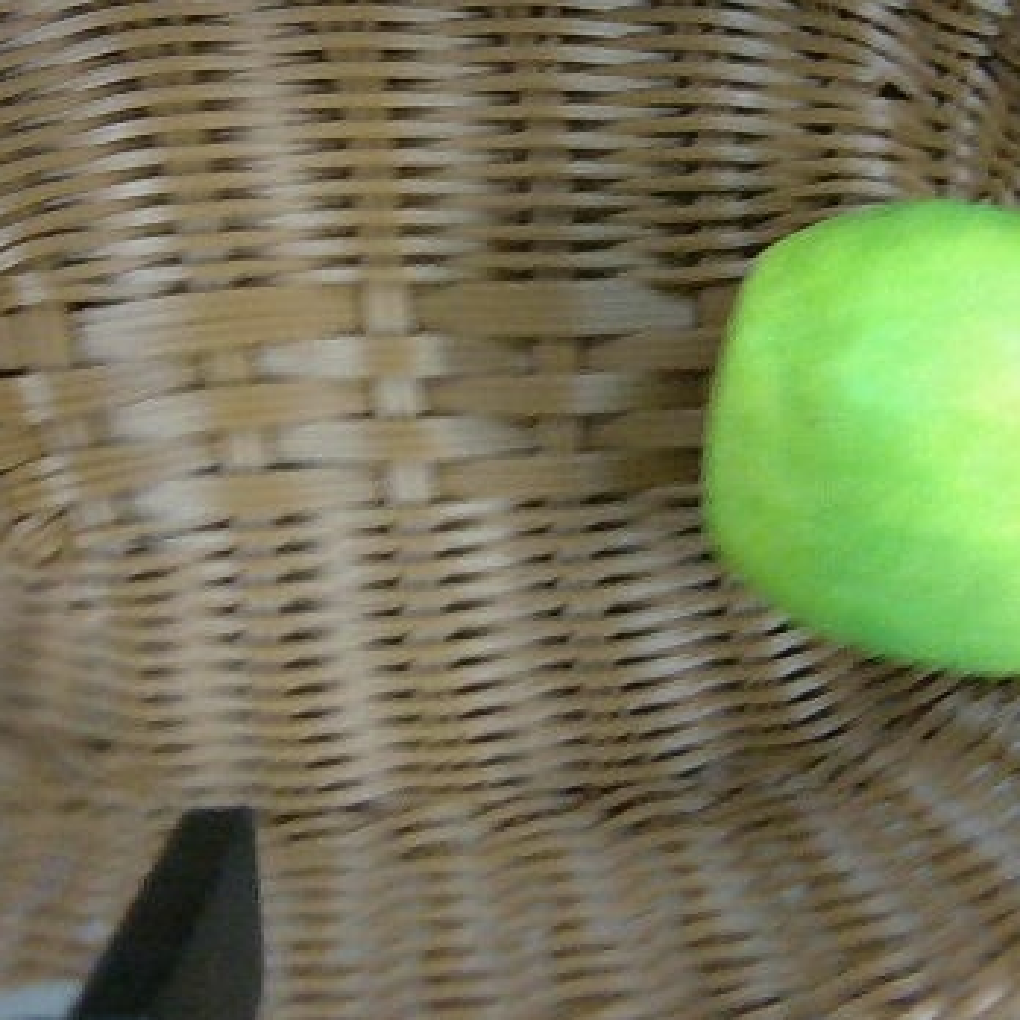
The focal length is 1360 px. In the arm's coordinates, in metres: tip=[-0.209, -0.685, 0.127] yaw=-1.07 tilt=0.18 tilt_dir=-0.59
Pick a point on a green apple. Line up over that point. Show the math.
Green apple: at (939, 405)
Going straight down, the gripper lands at: (532, 613)
Offset right in the picture ≈ 0.055 m
Offset up in the picture ≈ 0.045 m
Picture right, in the arm's axes = (cos(yaw), sin(yaw)) = (cos(-1.07), sin(-1.07)) = (0.480, -0.877)
Picture up, in the arm's axes = (-sin(yaw), cos(yaw)) = (0.877, 0.480)
Move = offset right · picture right + offset up · picture up = 0.055 · (0.480, -0.877) + 0.045 · (0.877, 0.480) = (0.066, -0.027) m
Target = tip + move = (-0.209, -0.685) + (0.066, -0.027) = (-0.143, -0.712) m
Length of the move = √(0.066² + (-0.027)²) = 0.071 m
Lined up already (within 0.02 m)? 0.071 ≥ 0.02, so no
